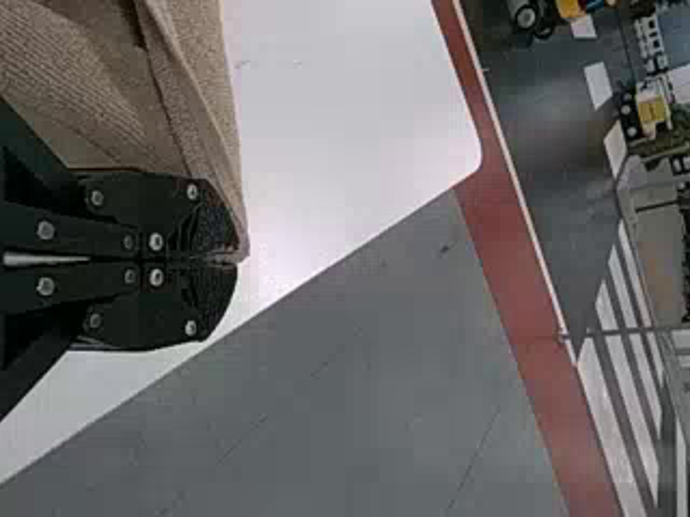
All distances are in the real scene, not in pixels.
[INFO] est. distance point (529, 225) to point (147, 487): 9 feet
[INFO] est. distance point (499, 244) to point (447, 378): 3 feet
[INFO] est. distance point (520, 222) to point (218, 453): 8 feet
